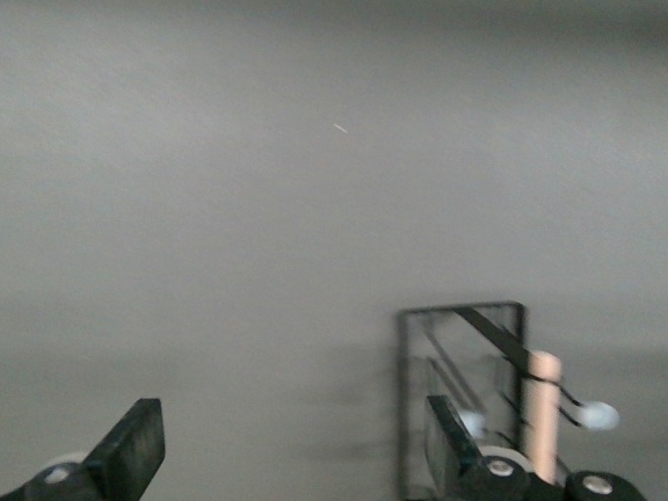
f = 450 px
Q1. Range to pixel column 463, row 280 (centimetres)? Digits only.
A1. 48.2

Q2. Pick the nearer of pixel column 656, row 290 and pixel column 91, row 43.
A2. pixel column 91, row 43

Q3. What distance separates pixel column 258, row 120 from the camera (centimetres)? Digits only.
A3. 44.7

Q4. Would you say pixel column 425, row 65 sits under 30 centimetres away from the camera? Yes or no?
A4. No.

